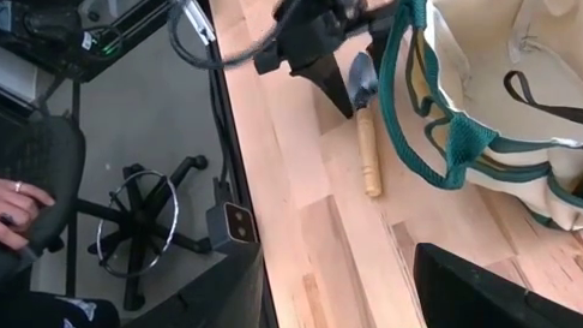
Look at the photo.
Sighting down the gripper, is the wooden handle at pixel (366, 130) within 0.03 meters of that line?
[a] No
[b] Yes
a
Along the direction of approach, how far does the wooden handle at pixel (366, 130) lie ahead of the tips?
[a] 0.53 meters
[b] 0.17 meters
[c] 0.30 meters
c
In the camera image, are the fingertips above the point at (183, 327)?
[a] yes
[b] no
a
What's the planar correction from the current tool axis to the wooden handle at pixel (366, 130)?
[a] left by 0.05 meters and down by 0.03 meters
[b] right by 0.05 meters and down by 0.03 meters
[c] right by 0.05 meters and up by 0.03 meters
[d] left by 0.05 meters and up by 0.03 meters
b
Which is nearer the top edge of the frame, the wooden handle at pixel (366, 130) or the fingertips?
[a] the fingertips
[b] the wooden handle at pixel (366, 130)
b
